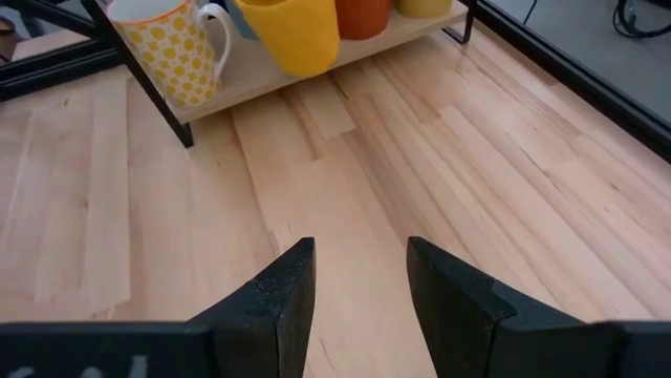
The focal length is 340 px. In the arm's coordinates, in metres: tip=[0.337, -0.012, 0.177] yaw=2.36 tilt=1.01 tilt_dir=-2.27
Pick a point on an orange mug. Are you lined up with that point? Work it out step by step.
Orange mug: pixel (361, 16)
Going straight down, the gripper lands at: (379, 365)
Gap right in the image ≈ 0.008 m (as if seen from straight overhead; perspective puts the point's pixel left of the landing spot)
Gap up in the image ≈ 0.360 m
Image right, in the arm's axes = (cos(yaw), sin(yaw)) = (cos(2.36), sin(2.36)) = (-0.710, 0.704)
Image up, in the arm's axes = (-sin(yaw), cos(yaw)) = (-0.704, -0.710)
Move = gap right * image right + gap up * image up = 0.008 * (-0.710, 0.704) + 0.360 * (-0.704, -0.710) = (-0.259, -0.250) m
Goal = tip + move = (0.337, -0.012) + (-0.259, -0.250) = (0.078, -0.262) m
Length of the move = sqrt((-0.259)^2 + (-0.250)^2) = 0.360 m
Lined up (within 0.02 m)? 0.360 >= 0.02, so no
